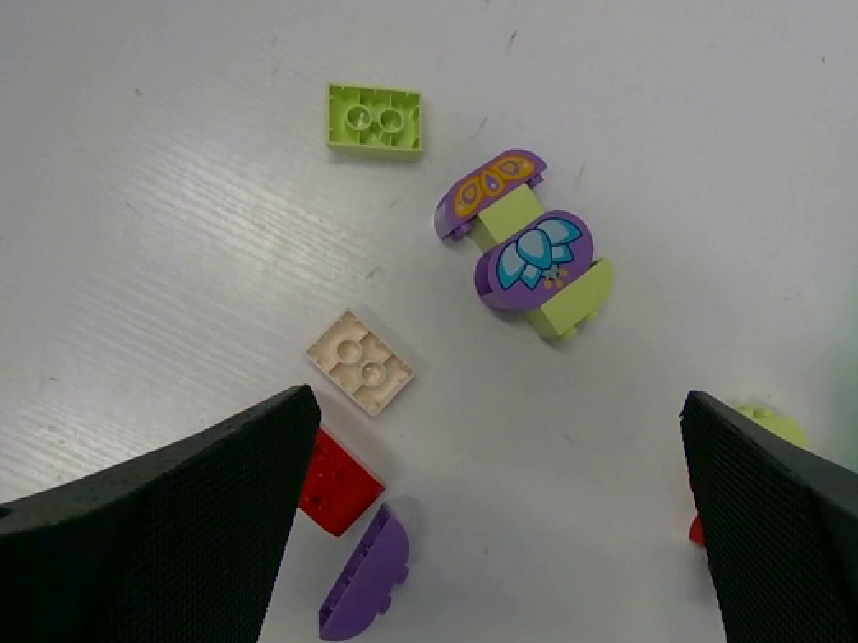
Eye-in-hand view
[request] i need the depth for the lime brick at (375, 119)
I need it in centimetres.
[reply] Maybe 33.3 cm.
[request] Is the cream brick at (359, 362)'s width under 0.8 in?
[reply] no
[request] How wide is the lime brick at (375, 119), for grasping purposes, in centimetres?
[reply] Best guess: 3.1 cm.
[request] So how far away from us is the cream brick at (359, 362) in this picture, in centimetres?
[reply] About 32.1 cm from the camera.
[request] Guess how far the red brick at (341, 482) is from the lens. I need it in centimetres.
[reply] The depth is 29.3 cm.
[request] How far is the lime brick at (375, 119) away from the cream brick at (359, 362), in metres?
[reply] They're about 0.126 m apart.
